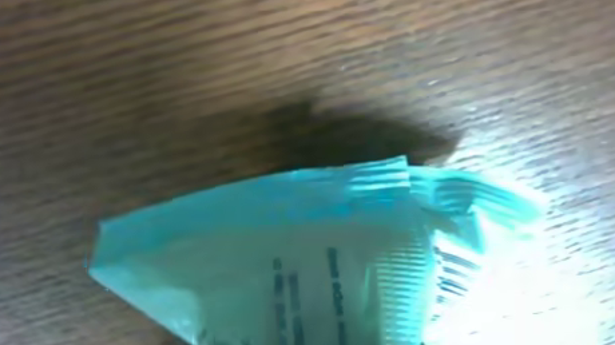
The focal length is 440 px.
Pixel (330, 218) sits eight centimetres from the camera.
Pixel (432, 32) sits ten centimetres from the camera.
Pixel (64, 258) sits ten centimetres from the camera.
The teal packet at (292, 286) sits seven centimetres from the camera.
Pixel (514, 129) sits ten centimetres from the camera.
Pixel (248, 296) sits eight centimetres from the camera.
